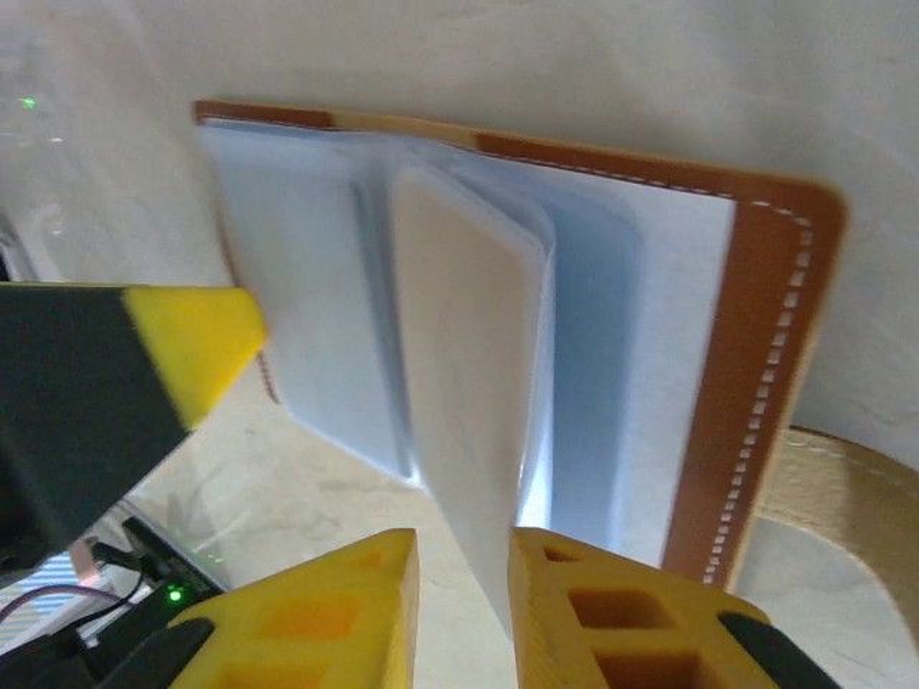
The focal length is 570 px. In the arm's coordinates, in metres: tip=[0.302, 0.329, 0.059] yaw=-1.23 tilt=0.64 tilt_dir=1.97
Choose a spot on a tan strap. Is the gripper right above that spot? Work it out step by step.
Tan strap: at (834, 488)
Going straight down, the gripper lands at: (566, 443)
Error right in the image ≈ 0.048 m
Error up in the image ≈ 0.005 m, ignoring height (the point only appears below the landing spot because of the viewpoint)
Image right, in the arm's axes = (cos(yaw), sin(yaw)) = (cos(-1.23), sin(-1.23)) = (0.334, -0.942)
Image up, in the arm's axes = (-sin(yaw), cos(yaw)) = (0.942, 0.334)
Move = error right · image right + error up · image up = 0.048 · (0.334, -0.942) + 0.005 · (0.942, 0.334) = (0.021, -0.044) m
Goal = tip + move = (0.302, 0.329) + (0.021, -0.044) = (0.323, 0.285) m
Distance to move = √(0.021² + (-0.044)²) = 0.049 m
Lined up (within 0.02 m)? 0.049 ≥ 0.02, so no
